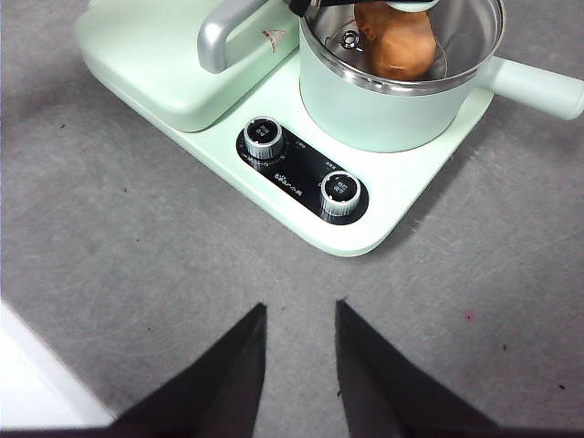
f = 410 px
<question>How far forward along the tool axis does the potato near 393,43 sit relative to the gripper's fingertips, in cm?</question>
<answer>Looks like 24.5 cm.</answer>
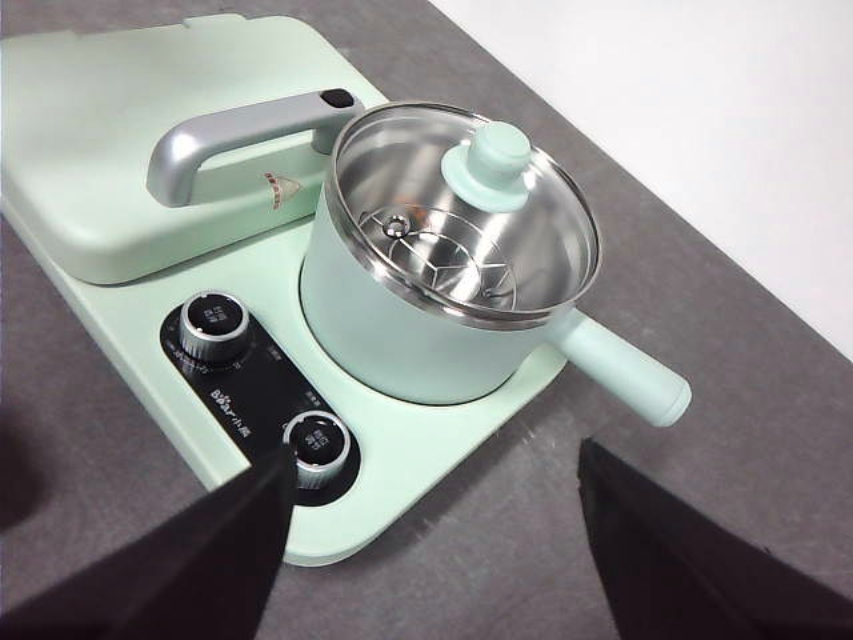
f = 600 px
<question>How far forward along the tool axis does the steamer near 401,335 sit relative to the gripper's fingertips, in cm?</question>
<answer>Looks like 17.3 cm.</answer>
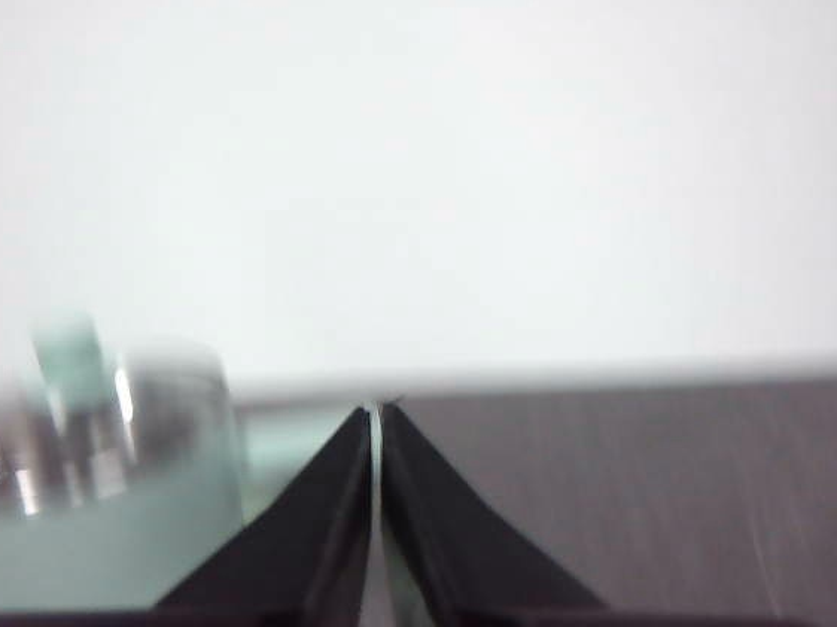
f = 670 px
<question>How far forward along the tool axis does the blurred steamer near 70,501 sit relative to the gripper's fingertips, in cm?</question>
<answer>Looks like 13.4 cm.</answer>
